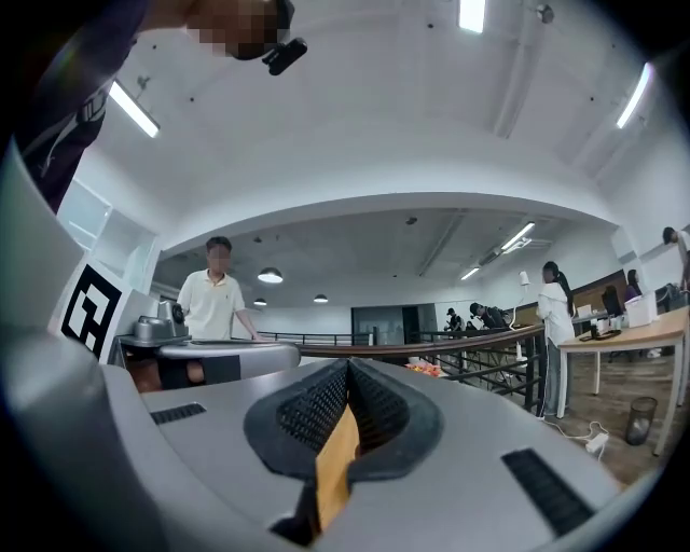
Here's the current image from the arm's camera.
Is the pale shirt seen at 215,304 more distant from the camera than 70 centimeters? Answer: Yep.
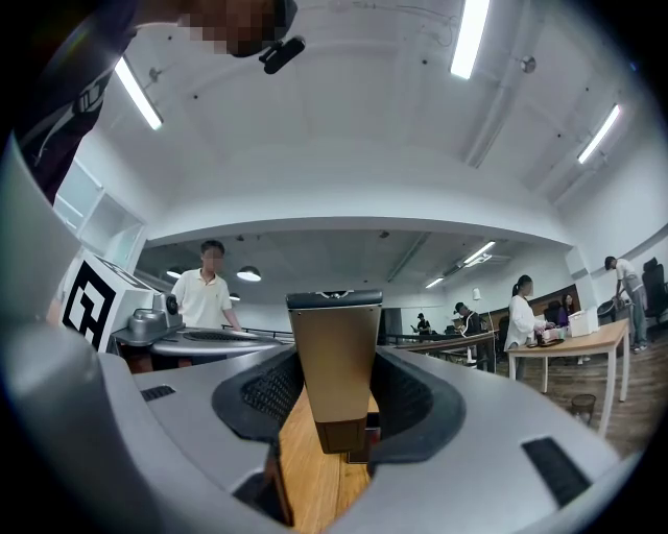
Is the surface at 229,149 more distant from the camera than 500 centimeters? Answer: Nope.
